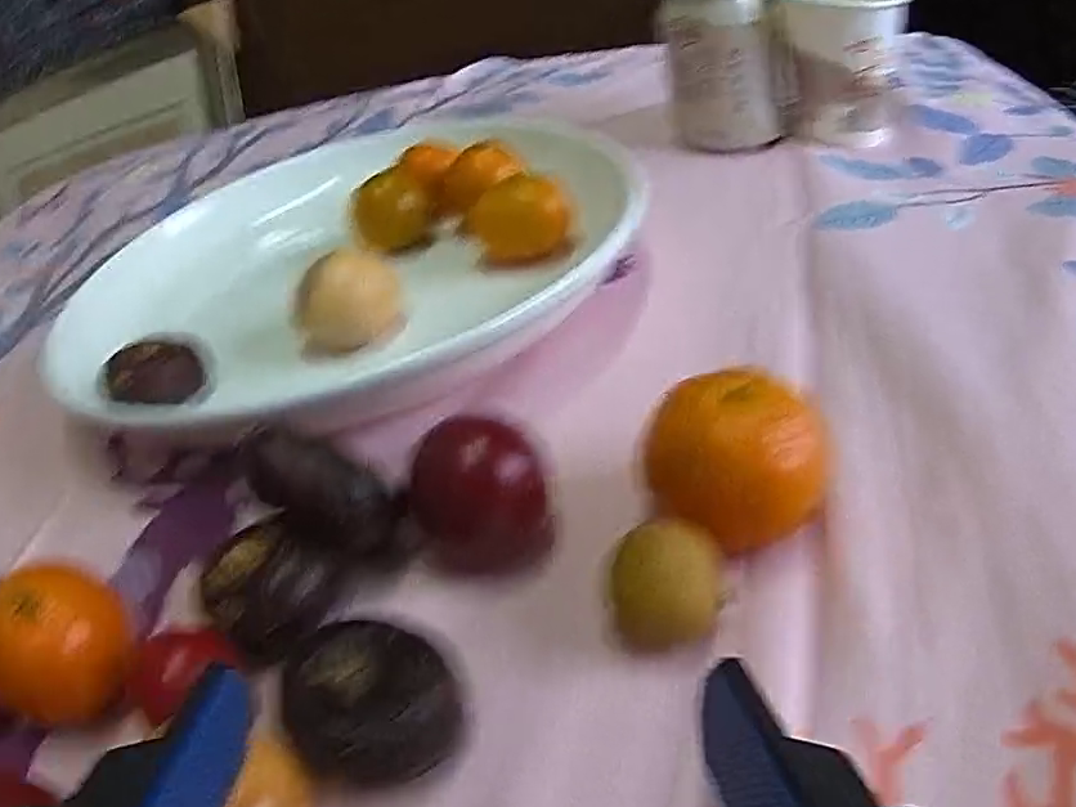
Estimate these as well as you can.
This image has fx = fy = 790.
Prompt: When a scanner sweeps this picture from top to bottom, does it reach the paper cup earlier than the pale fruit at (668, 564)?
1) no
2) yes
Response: 2) yes

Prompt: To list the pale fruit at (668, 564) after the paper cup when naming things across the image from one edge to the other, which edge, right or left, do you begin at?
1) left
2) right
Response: 2) right

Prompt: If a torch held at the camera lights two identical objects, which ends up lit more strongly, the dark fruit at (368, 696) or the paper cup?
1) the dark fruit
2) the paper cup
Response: 1) the dark fruit

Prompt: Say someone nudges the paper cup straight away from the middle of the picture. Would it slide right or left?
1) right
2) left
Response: 1) right

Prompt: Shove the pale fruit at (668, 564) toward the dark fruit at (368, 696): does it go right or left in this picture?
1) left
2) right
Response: 1) left

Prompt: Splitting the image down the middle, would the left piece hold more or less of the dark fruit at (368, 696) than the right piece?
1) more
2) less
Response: 1) more

